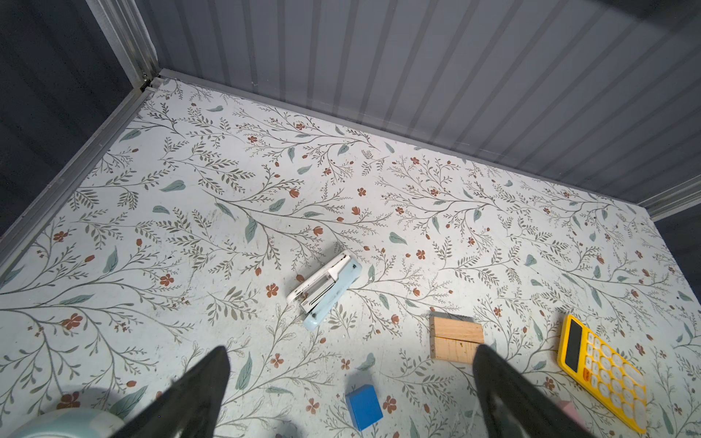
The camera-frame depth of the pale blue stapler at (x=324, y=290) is 32.2 centimetres.
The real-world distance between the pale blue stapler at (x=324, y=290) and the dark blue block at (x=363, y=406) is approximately 12.7 centimetres.
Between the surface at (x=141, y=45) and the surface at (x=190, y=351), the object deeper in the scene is the surface at (x=141, y=45).
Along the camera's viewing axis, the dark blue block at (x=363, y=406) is 26.7 centimetres out.
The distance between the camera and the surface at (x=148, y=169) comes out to 37.0 centimetres.
